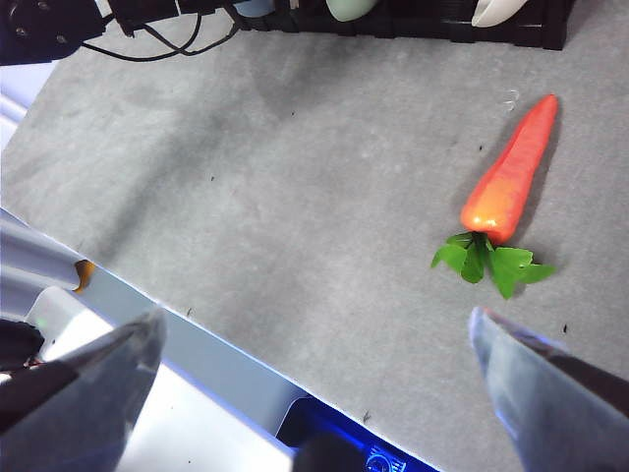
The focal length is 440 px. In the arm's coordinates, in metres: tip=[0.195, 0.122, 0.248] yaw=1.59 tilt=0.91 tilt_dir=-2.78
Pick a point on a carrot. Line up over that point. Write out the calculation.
Carrot: pixel (492, 210)
Going straight down, the gripper lands at: (444, 404)
Gap right in the picture ≈ 0.057 m
Gap up in the picture ≈ 0.131 m
Picture right, in the arm's axes = (cos(yaw), sin(yaw)) = (cos(1.59), sin(1.59)) = (-0.019, 1.000)
Picture up, in the arm's axes = (-sin(yaw), cos(yaw)) = (-1.000, -0.019)
Move = gap right × picture right + gap up × picture up = 0.057 × (-0.019, 1.000) + 0.131 × (-1.000, -0.019) = (-0.132, 0.055) m
Target = tip + move = (0.195, 0.122) + (-0.132, 0.055) = (0.063, 0.177) m
Length of the move = √((-0.132)² + 0.055²) = 0.143 m
Lined up before moving (within 0.02 m)? 0.143 ≥ 0.02, so no
